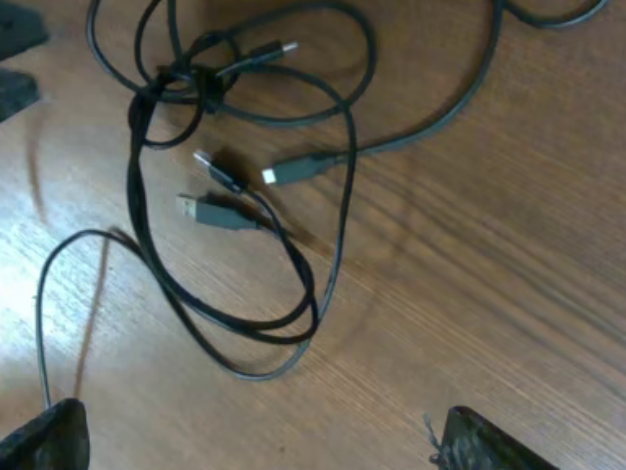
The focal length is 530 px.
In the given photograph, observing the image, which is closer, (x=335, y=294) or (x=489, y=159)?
(x=489, y=159)

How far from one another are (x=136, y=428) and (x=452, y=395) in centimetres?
19.5

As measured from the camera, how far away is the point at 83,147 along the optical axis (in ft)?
1.094

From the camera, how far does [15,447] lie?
0.225 feet

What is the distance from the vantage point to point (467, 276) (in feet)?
0.842

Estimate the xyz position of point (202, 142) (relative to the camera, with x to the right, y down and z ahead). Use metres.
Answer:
(-0.064, -0.053, 0.303)

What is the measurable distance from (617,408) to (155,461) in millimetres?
251

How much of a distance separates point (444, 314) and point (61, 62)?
0.941 ft

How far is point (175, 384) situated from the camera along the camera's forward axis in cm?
31.4

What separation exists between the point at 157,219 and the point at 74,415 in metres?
0.240

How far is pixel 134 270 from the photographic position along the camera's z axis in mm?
322

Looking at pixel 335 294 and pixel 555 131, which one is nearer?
pixel 555 131

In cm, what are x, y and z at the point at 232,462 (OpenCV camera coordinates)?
(-4.7, 13.2, 30.2)

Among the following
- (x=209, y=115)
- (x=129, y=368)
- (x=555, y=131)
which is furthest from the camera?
(x=129, y=368)

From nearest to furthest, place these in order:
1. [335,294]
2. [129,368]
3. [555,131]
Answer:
[555,131], [335,294], [129,368]

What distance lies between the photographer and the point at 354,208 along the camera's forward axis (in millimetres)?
274

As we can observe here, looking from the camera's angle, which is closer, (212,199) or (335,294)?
(335,294)

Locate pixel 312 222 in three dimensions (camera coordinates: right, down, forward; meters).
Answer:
(-0.001, -0.006, 0.282)

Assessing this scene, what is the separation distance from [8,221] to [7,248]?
0.020 meters

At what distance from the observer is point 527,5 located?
24.5cm

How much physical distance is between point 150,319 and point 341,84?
0.178m

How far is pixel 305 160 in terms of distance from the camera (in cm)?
27.9

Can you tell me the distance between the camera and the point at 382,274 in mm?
270
